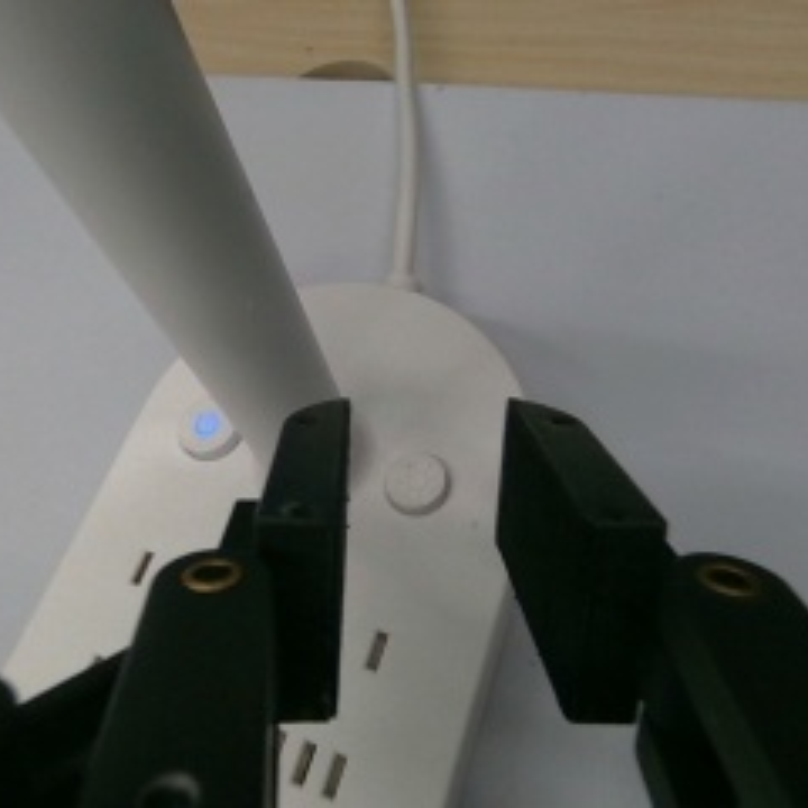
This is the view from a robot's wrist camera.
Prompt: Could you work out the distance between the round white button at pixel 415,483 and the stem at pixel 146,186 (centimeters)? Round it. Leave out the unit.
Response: 9

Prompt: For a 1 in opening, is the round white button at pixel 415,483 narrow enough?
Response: yep

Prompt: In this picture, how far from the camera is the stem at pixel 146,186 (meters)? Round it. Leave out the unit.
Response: 0.08

